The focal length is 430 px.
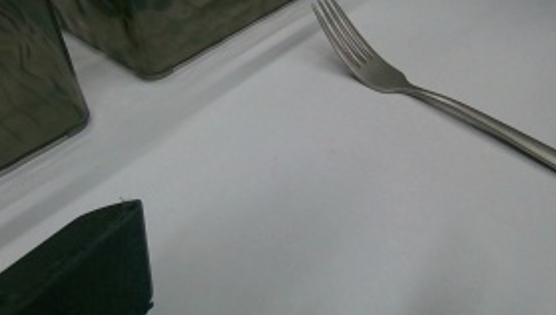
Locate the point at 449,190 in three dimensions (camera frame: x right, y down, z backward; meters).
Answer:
(0.075, 0.014, -0.181)

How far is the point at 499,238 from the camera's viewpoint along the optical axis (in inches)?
6.47

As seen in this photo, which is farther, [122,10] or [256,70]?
[256,70]

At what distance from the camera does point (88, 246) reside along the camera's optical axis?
0.235 feet

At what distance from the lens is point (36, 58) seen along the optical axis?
168 millimetres

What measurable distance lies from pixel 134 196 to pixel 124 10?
8.1cm

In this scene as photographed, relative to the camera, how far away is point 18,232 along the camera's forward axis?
165 mm

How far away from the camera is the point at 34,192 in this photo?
0.580ft

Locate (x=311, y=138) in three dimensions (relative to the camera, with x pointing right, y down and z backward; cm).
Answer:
(1.6, -0.9, -20.1)

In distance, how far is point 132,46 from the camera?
21.0cm

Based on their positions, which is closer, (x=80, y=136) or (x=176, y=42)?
(x=80, y=136)

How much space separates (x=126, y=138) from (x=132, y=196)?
0.108ft

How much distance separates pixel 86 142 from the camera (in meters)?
0.195

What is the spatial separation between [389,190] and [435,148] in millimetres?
36

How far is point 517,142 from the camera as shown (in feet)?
0.652

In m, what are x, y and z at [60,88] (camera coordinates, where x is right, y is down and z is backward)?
(-0.085, -0.027, -0.181)

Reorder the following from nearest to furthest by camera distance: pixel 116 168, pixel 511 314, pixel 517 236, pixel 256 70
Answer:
pixel 511 314, pixel 517 236, pixel 116 168, pixel 256 70

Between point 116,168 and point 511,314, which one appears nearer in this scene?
point 511,314

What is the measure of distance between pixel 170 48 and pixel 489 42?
0.188m

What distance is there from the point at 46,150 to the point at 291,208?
10.6 centimetres

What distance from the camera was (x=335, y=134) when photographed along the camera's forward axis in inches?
7.98

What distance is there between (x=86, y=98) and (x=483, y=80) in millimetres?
205

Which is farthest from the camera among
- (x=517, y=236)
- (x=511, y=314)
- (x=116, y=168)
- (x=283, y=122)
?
(x=283, y=122)
